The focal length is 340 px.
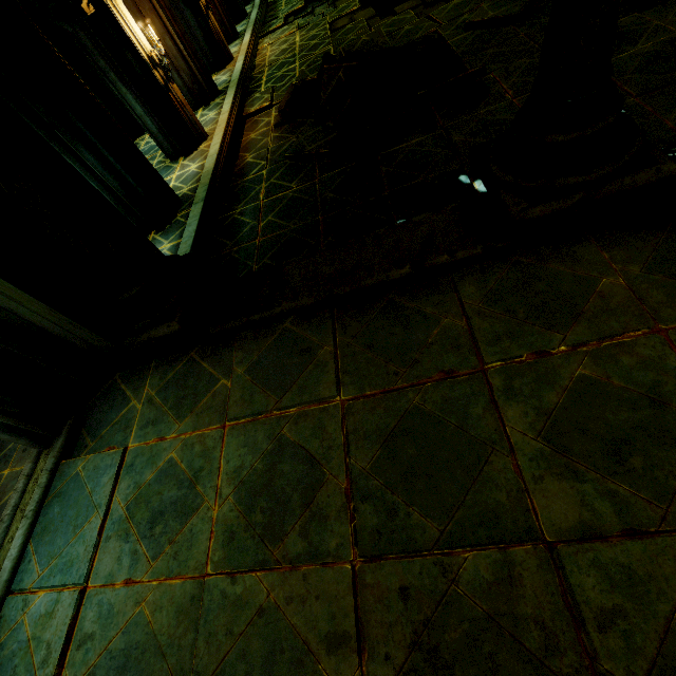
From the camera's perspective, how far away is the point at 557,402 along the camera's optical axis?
2.19 metres

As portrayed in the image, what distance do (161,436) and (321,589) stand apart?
6.69 feet

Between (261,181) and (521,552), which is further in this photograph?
(261,181)

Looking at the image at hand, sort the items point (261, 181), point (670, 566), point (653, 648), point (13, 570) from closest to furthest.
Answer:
point (653, 648)
point (670, 566)
point (13, 570)
point (261, 181)

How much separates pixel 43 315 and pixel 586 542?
14.5ft

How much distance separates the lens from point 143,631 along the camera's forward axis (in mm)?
2328

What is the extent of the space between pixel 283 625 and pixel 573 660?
1.51 m

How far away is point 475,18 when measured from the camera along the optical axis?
7289 millimetres

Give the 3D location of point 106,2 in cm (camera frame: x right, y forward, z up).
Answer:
(-442, 644, 639)

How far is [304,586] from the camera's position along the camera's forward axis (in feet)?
6.89

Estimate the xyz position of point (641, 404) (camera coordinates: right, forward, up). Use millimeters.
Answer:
(1821, 2027, -396)

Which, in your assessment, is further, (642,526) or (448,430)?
(448,430)

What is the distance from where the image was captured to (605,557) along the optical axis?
5.59 ft

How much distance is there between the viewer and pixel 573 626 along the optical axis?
5.40ft

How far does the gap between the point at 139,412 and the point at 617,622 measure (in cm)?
389

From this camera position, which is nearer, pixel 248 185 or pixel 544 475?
pixel 544 475

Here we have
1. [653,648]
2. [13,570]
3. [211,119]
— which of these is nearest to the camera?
[653,648]

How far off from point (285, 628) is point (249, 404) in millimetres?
1583

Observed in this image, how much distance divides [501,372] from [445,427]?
564mm

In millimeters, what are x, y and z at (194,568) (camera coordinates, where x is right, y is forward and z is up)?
(-1030, 2432, -1660)

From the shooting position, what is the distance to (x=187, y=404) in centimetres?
331

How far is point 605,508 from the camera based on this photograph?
6.01 feet

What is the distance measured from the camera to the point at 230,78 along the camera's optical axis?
1090 centimetres
